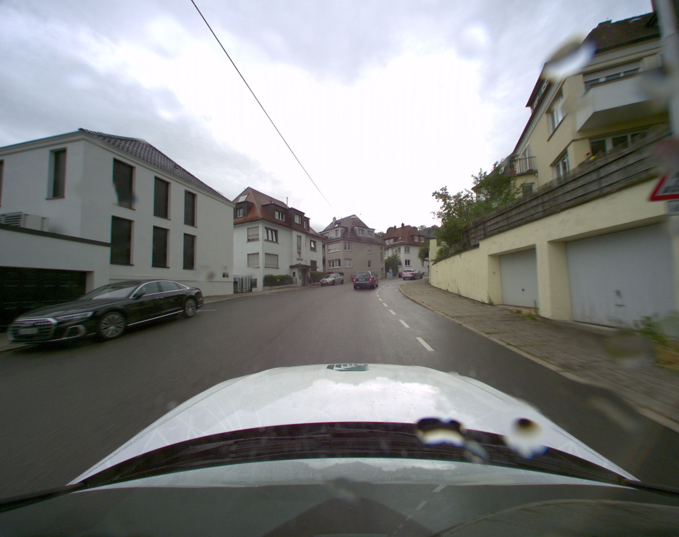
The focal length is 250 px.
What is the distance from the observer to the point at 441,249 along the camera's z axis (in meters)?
18.1

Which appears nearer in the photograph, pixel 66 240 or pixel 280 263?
pixel 66 240

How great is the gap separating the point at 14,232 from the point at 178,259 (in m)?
7.94

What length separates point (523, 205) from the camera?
834cm

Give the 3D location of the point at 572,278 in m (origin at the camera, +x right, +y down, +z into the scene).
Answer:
(6.14, 0.31, 6.83)

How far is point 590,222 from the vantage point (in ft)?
19.1

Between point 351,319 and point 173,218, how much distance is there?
1405 centimetres

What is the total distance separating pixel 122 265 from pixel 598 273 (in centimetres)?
1843

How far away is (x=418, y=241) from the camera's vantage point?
61118 millimetres

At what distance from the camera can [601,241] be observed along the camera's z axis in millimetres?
5995

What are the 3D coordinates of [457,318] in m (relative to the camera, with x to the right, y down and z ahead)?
(3.37, 1.51, 7.58)

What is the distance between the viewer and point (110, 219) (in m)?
12.2

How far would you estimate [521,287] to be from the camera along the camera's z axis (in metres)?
8.87

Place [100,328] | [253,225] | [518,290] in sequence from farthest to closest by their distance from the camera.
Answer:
[253,225], [518,290], [100,328]

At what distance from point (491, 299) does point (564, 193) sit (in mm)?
4534

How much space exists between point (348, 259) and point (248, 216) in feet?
69.2

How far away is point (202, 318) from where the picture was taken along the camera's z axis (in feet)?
30.2

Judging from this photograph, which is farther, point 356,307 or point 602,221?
point 356,307

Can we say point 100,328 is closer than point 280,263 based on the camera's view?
Yes

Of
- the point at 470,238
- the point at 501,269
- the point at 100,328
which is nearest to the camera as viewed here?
the point at 100,328

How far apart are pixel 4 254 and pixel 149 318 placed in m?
4.79

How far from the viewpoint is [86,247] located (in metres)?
10.1

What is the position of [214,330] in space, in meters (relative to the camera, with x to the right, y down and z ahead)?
(-3.46, 1.68, 6.80)
